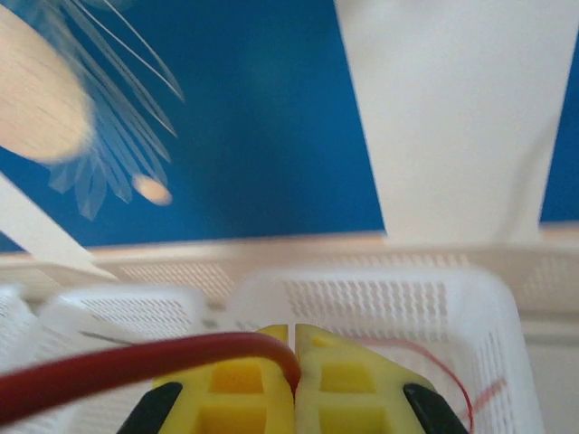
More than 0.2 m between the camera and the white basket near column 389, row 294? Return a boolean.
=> true
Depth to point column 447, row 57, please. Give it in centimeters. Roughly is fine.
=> It's roughly 21 cm from the lens.
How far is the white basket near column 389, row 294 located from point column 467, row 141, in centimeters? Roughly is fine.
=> Somewhere around 16 cm.
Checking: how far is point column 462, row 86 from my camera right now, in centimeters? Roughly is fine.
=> Depth: 22 cm.
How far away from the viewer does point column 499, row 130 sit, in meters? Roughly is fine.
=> 0.24 m, roughly.
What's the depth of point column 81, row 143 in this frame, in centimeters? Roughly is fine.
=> Roughly 34 cm.
